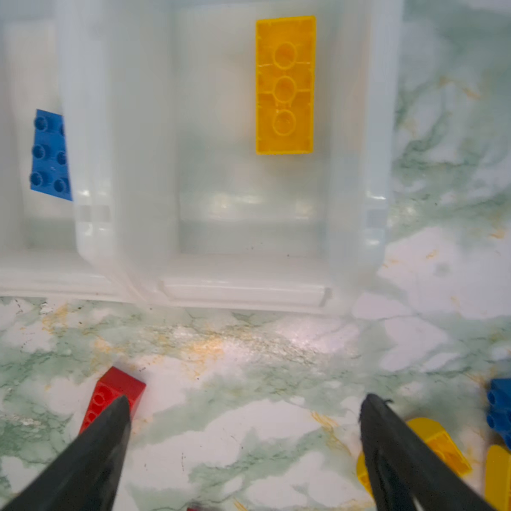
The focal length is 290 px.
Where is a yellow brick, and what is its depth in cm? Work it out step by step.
Location: (285, 84)
Edges: (255, 84), (314, 85)
Size in pixels = sqrt((314 - 255)^2 + (85 - 84)^2) = 59 px
Physical size ≈ 3.2 cm
Depth = focal length * physical size / size in pixels = 290 * 3.2 / 59 = 15.7 cm
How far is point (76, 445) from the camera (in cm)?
6.7
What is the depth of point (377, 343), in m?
0.197
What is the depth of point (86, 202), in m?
0.123
